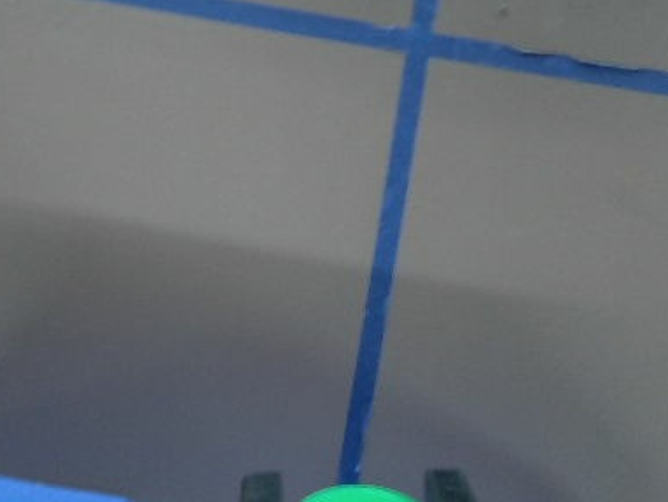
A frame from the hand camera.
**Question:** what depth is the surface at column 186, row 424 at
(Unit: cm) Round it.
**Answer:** about 35 cm

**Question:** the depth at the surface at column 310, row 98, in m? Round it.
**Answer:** about 0.34 m

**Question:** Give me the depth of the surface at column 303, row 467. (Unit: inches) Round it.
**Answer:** about 14 in

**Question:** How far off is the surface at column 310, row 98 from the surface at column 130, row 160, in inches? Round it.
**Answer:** about 3 in

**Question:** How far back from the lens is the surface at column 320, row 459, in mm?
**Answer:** about 356 mm

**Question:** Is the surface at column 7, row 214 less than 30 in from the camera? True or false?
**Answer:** true

